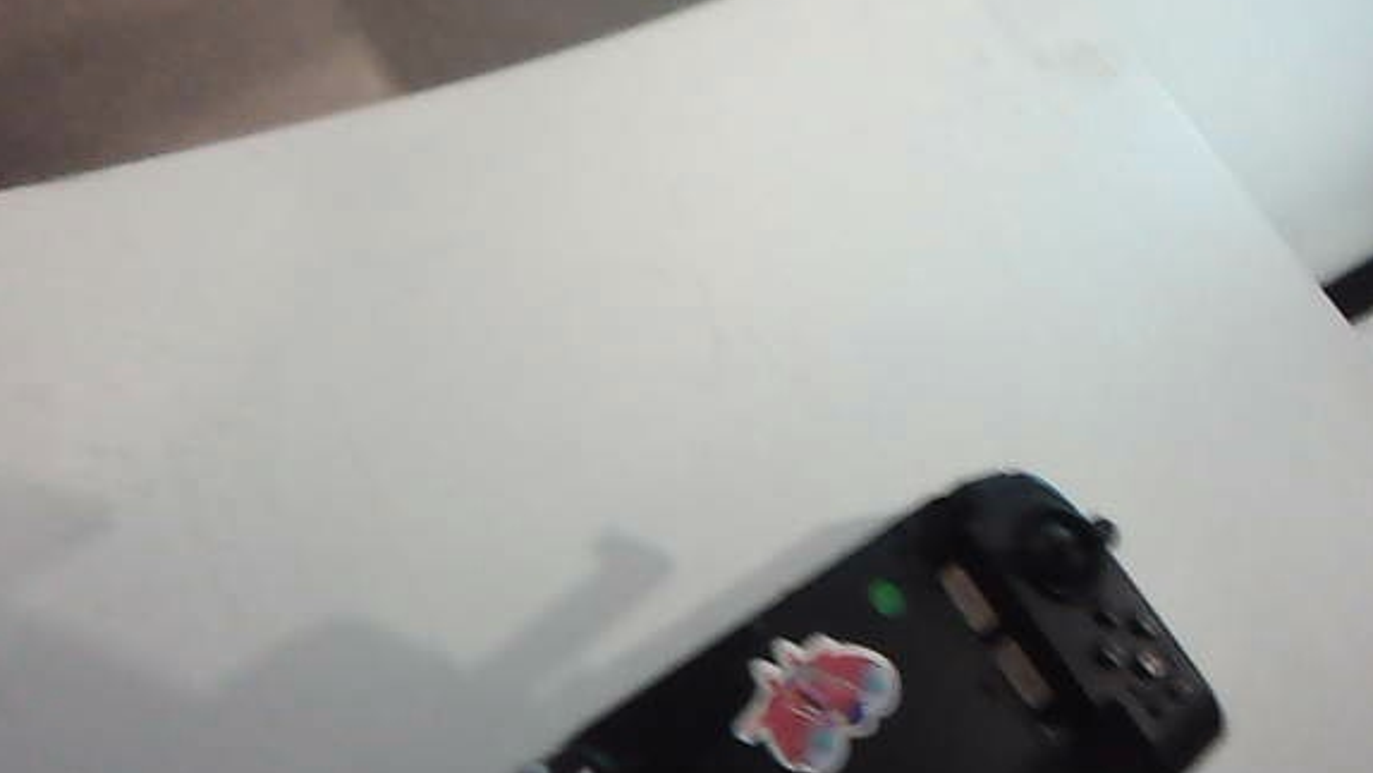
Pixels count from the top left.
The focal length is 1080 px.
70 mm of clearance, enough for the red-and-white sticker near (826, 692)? yes
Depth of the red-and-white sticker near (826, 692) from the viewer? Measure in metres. 0.300 m
